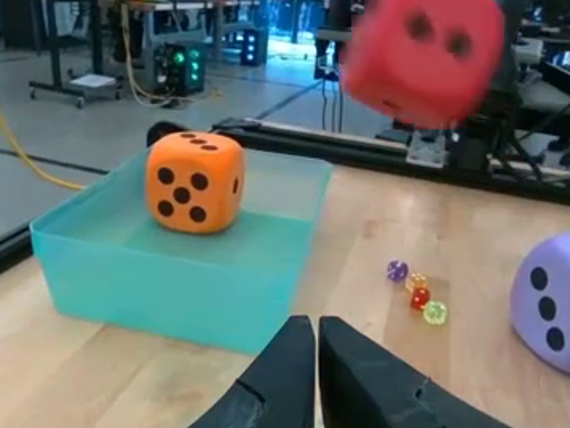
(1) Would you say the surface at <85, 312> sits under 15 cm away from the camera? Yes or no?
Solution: No
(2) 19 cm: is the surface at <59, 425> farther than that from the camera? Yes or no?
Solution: Yes
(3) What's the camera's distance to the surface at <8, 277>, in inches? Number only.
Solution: 15.6
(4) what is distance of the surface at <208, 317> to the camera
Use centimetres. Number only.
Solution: 33.8
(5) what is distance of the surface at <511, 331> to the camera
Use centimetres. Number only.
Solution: 39.9
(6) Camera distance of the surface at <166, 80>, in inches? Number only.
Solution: 183.7
